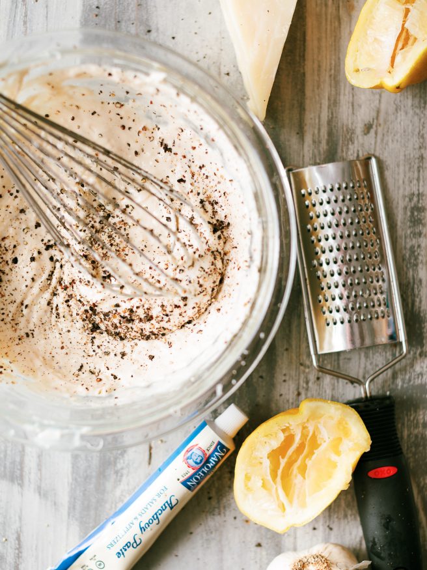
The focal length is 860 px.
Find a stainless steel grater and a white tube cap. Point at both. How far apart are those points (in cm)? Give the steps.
Stainless steel grater: pixel (347, 261), depth ≈ 44.0 cm
White tube cap: pixel (231, 420), depth ≈ 44.0 cm
Gap across the image ≈ 10.0 cm
Depth gap = 44.0 - 44.0 = 0.0 cm
Total distance = √(gap across the image² + depth gap²) = √(10.0² + 0.0²) = 10.0 cm
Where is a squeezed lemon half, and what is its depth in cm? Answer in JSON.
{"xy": [298, 463], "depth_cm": 43.9}
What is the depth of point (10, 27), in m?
0.45
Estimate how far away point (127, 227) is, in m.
0.45
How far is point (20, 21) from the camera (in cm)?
45.1
